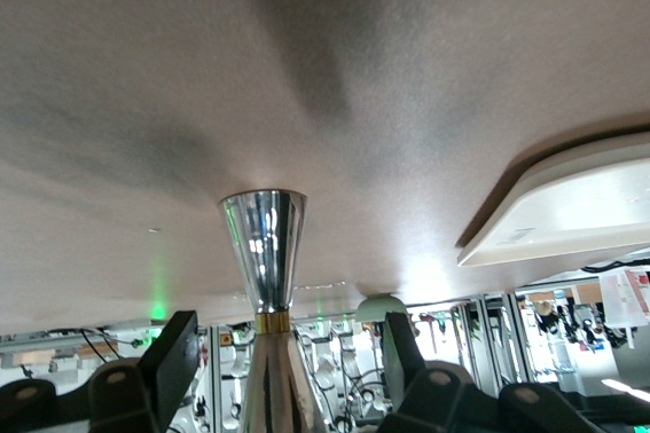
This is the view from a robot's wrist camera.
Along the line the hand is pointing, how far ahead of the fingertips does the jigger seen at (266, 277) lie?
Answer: 2.8 centimeters
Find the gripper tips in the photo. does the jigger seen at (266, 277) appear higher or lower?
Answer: higher
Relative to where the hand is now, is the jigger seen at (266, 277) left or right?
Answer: left
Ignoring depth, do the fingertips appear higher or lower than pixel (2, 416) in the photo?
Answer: higher
